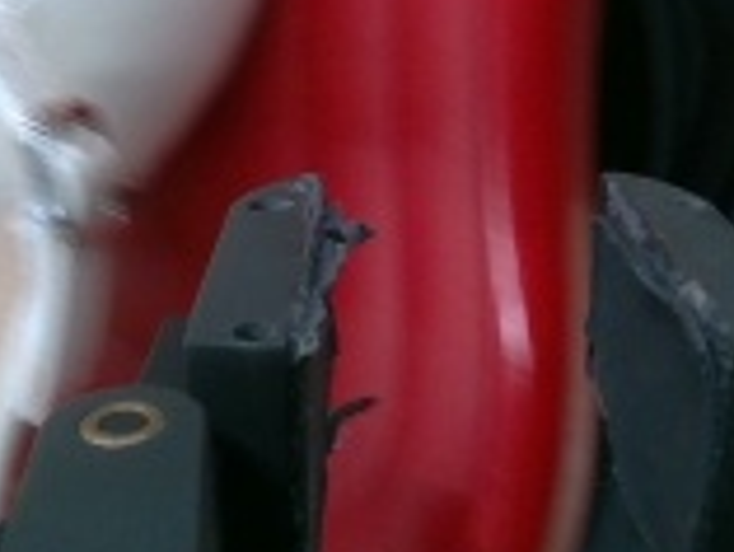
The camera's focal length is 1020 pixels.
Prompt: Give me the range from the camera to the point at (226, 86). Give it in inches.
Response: Roughly 7.2 inches.

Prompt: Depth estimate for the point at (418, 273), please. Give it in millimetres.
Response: Roughly 166 millimetres.

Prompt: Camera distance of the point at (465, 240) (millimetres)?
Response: Roughly 161 millimetres.

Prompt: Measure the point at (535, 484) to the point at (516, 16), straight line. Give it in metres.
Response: Roughly 0.073 metres.

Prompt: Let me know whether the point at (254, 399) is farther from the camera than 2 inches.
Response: Yes.

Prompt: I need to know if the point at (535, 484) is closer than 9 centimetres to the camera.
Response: No.

